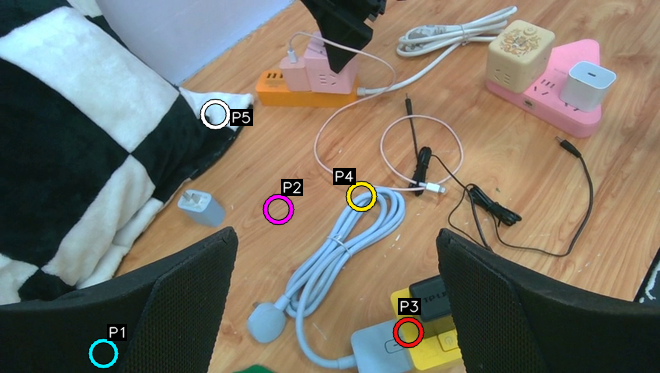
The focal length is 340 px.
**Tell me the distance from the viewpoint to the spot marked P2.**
43 centimeters

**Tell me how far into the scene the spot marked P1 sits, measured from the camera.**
7 centimeters

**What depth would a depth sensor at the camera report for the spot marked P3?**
25 centimeters

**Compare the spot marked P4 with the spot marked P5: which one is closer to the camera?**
the spot marked P4

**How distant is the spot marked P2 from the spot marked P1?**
37 centimeters

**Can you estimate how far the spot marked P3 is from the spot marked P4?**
16 centimeters

